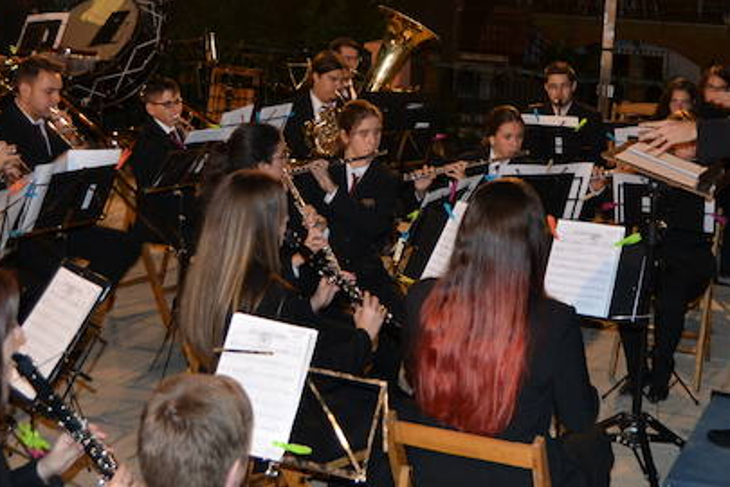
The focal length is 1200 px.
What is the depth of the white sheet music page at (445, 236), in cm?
534.4
